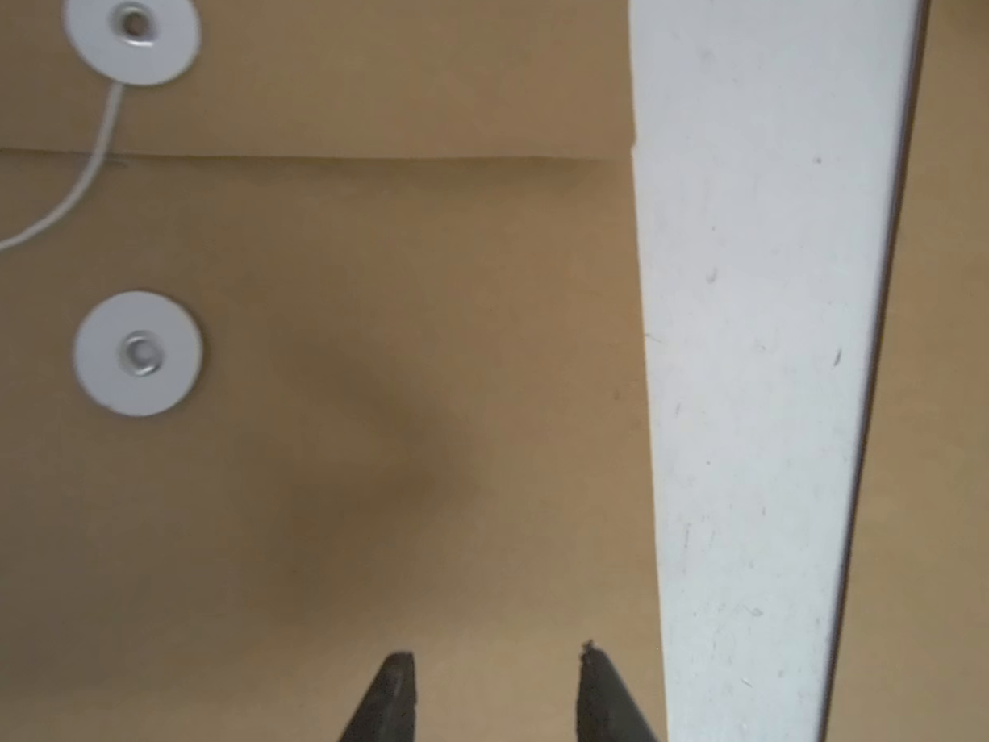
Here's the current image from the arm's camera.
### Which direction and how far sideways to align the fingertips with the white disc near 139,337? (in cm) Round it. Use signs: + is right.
-7

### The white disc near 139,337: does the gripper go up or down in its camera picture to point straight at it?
up

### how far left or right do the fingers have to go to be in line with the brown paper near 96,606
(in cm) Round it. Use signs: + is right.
-8

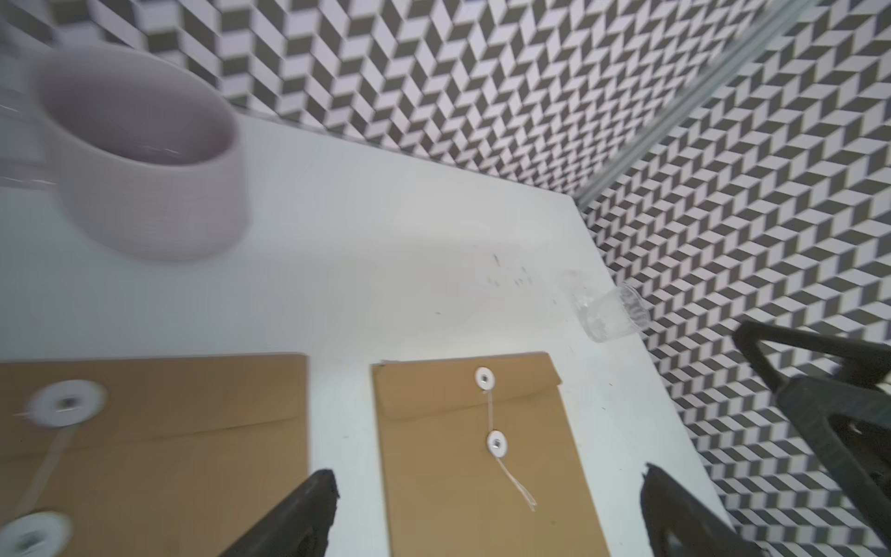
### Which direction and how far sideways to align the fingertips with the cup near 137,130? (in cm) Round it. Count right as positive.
-24

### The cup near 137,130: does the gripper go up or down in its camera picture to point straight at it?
up

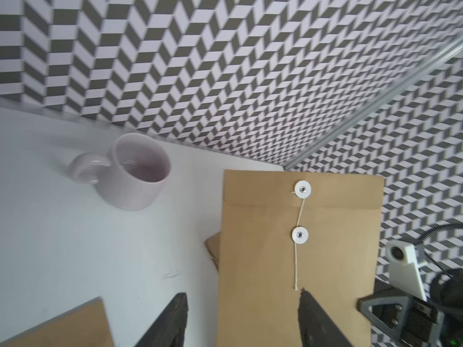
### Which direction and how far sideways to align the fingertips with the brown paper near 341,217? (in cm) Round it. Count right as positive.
+14

